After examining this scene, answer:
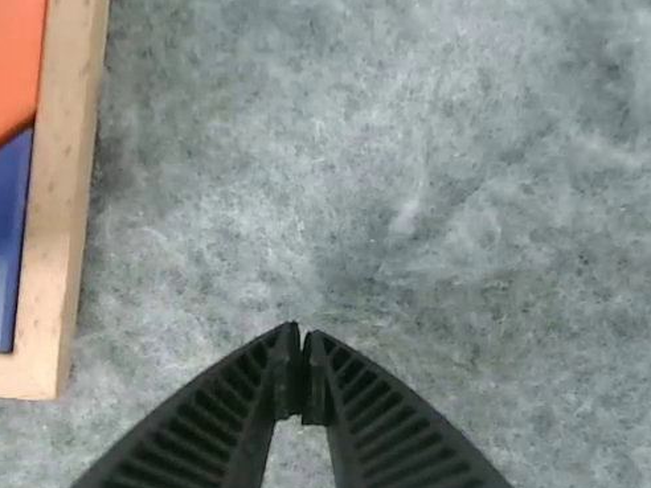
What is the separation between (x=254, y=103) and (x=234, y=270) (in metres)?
0.039

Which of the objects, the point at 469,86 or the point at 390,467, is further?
the point at 469,86

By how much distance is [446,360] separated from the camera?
0.144m

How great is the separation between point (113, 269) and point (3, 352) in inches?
1.11

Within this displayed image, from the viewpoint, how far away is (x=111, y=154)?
14.0 centimetres

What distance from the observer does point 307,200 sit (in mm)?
142

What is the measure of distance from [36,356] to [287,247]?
0.059 metres

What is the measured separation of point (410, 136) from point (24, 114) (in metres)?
0.084

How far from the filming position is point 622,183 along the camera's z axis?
143 mm

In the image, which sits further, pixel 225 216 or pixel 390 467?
pixel 225 216

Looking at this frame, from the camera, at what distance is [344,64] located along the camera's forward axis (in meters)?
0.140

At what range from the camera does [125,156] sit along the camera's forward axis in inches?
5.50

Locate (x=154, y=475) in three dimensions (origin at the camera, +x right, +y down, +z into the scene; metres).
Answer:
(-0.025, 0.033, 0.086)

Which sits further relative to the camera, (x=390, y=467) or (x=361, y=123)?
(x=361, y=123)

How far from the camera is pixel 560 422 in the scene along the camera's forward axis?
0.146 m

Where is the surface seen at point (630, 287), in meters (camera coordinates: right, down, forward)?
(0.075, 0.011, 0.145)

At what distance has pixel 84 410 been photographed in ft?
0.468

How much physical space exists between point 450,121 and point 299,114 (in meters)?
0.036

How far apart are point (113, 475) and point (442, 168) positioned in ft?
0.313

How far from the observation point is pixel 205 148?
0.462ft

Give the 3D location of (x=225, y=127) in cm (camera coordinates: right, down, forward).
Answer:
(-2.3, -2.7, 14.1)
